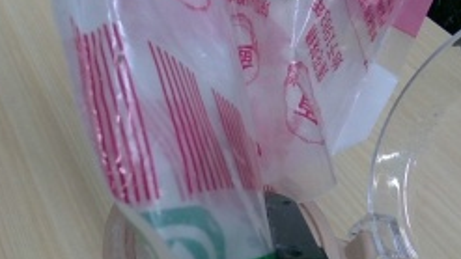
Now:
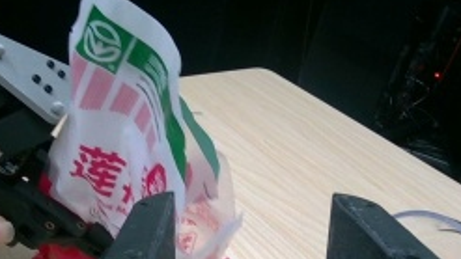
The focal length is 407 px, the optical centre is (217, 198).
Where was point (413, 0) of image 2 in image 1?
out of view
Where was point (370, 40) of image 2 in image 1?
out of view
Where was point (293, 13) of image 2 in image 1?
out of view
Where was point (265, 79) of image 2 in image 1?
out of view
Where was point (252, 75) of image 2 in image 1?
out of view
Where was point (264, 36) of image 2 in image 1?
out of view
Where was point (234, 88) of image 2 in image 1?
out of view
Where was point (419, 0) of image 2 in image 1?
out of view
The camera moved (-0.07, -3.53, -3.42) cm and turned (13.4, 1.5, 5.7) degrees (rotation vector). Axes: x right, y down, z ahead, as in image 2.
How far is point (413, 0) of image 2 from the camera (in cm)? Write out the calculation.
In image 1: out of view, so can't triangulate
Depth ≈ 137.2 cm
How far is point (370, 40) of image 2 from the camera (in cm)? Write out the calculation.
In image 1: out of view, so can't triangulate
Depth ≈ 148.3 cm
